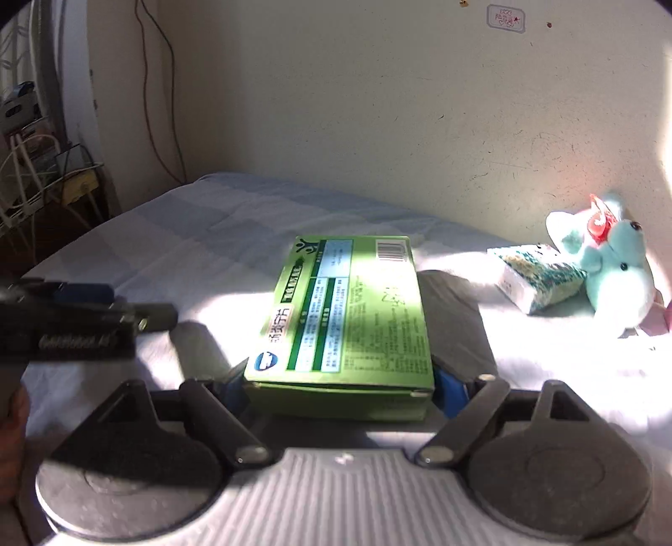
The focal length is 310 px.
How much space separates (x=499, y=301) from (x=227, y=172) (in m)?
0.43

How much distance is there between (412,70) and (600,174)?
7.71 inches

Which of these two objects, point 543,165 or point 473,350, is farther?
point 543,165

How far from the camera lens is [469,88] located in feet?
0.72

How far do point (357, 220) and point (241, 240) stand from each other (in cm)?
10.9

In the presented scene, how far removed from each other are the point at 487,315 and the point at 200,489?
7.32 inches

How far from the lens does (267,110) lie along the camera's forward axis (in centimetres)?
34.9

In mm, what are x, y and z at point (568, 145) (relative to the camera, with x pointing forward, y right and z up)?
(195, 192, 124)

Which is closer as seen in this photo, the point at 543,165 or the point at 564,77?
the point at 564,77

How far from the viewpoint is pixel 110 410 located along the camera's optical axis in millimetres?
62

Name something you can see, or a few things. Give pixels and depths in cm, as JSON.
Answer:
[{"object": "sunlit bedsheet", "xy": [200, 252], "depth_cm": 25.4}]

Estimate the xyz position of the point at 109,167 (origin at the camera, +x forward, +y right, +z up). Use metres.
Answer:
(0.415, -0.422, 0.220)

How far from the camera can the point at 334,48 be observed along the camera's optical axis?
25.7 cm

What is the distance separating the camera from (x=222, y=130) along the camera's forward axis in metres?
0.41

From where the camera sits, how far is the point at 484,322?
0.18 meters

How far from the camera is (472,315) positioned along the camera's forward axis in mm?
187

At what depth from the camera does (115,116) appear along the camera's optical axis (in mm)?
378

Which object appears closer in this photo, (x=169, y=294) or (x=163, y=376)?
(x=163, y=376)
